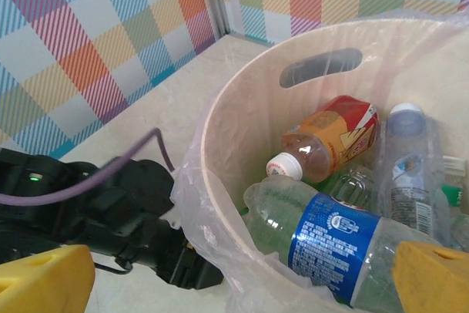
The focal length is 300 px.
the pale blue cap at (407, 109) horizontal side vs hand: right
remaining stroke from fingertips to the pale blue cap at (407, 109): 229mm
